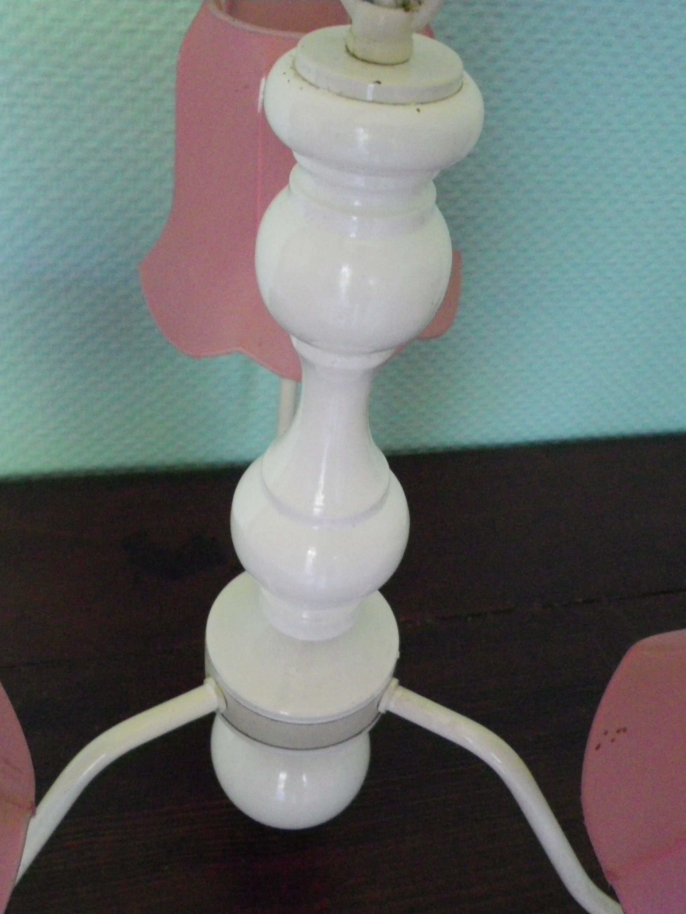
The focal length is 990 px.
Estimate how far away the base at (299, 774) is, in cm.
38.4
